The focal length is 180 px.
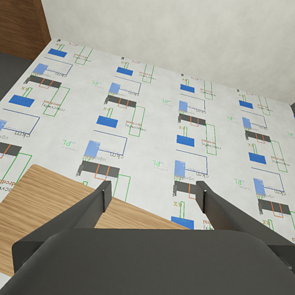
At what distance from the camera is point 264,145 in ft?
2.246

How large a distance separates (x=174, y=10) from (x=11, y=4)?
1.557 metres

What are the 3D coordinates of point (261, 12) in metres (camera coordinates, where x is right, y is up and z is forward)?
(0.376, 0.445, 0.578)

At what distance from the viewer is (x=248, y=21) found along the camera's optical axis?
60.5 cm

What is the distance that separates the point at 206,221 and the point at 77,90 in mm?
603

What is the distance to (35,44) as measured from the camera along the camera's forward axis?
65.30 inches

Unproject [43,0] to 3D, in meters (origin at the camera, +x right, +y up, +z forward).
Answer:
(-0.382, 0.537, 0.640)

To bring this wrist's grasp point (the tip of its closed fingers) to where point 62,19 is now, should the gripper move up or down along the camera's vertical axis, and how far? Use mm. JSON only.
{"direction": "up", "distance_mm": 539}

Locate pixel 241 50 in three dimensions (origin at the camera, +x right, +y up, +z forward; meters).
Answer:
(0.366, 0.379, 0.687)

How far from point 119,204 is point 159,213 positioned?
10.9 cm

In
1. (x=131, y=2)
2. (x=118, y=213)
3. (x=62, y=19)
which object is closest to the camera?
(x=118, y=213)

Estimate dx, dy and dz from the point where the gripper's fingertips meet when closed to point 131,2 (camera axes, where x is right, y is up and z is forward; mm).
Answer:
(-61, 540, 449)

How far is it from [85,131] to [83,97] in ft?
0.485

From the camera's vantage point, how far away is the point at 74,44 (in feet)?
2.486

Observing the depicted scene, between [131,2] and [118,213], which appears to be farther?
[131,2]

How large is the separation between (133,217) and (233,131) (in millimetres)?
506

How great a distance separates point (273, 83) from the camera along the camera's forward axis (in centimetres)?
78.4

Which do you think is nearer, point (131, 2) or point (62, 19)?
point (131, 2)

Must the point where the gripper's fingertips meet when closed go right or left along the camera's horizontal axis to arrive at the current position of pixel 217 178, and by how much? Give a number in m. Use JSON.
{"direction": "right", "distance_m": 0.222}

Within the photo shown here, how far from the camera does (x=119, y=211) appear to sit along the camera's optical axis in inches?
17.98

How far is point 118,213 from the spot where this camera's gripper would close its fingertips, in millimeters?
333

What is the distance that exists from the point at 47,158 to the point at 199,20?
0.681 m

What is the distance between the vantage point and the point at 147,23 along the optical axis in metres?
0.654

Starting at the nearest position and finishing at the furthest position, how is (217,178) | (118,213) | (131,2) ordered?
(118,213), (217,178), (131,2)

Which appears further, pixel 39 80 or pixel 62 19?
pixel 62 19

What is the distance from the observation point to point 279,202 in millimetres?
570

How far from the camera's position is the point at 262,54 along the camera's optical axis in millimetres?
687
